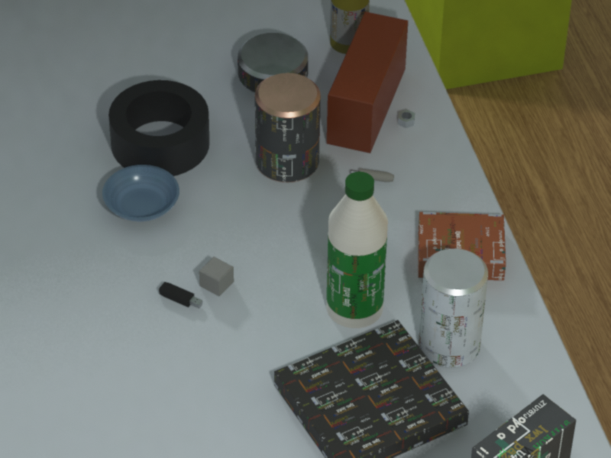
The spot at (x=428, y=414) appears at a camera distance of 2.15 metres.
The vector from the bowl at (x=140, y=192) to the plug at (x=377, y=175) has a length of 0.27 metres.
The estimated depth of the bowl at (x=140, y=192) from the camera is 2.39 metres.
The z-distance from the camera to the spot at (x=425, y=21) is 3.69 metres.
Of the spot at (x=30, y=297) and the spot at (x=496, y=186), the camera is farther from the spot at (x=496, y=186).
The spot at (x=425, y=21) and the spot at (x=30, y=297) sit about 1.56 metres from each other.
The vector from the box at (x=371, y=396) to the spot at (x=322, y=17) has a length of 0.63 metres.
